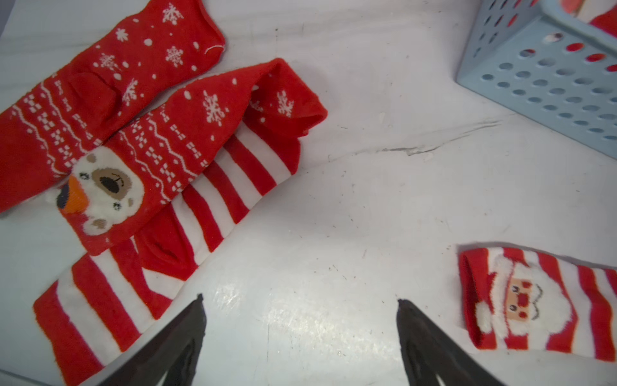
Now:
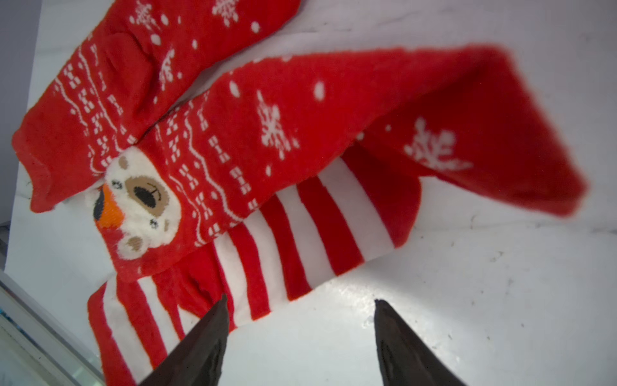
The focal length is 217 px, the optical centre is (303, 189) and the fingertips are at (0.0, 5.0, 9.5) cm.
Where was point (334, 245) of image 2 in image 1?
[257, 178]
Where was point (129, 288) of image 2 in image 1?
[88, 272]
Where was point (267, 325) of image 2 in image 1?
[222, 250]
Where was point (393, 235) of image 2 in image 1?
[288, 167]
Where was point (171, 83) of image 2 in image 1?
[135, 100]
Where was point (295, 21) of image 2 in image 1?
[217, 66]
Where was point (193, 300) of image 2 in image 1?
[157, 259]
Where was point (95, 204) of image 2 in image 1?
[58, 198]
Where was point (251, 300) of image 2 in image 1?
[207, 239]
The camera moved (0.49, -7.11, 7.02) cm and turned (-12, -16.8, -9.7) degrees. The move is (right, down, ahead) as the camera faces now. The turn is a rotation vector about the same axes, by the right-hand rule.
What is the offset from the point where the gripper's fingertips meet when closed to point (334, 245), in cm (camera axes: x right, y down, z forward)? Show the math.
In image 1: (257, 178)
Lens distortion: small
With the camera's turn undone = (257, 178) rotated by (12, 16.8, 9.7) degrees = (327, 129)
Parallax in y = 129 − 245 = -116 px
Pixels from centre = 129 − 189 = -60 px
Depth = (focal length × move down − pixels from centre × move ahead) / parallax = (217 × (-7.11) − (-60) × 7.02) / (-116) = (-1542.87 − (-421.2)) / (-116) = -1121.67 / (-116) = 9.7 cm
Right of the camera ≈ 1.4 cm
Down from the camera ≈ 2.3 cm
From the fingertips = (right, down, depth) − fingertips = (1.4, 2.3, 9.7) − (0.0, 5.0, 9.5) = (1.4, -2.7, 0.2) cm
Between the fingers? no
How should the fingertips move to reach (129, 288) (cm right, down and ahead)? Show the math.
In image 1: (88, 272)
Lens distortion: small
With the camera's turn undone = (88, 272) rotated by (12, 16.8, 9.7) degrees = (188, 188)
Parallax in y = 188 − 288 = -100 px
Pixels from centre = 188 − 189 = -1 px
Depth = (focal length × move down − pixels from centre × move ahead) / parallax = (217 × (-7.11) − (-1) × 7.02) / (-100) = (-1542.87 − (-7.02)) / (-100) = -1535.85 / (-100) = 15.4 cm
Right of the camera ≈ -12.4 cm
Down from the camera ≈ 6.5 cm
From the fingertips = (right, down, depth) − fingertips = (-12.4, 6.5, 15.4) − (0.0, 5.0, 9.5) = (-12.4, 1.5, 5.9) cm
Between the fingers? no
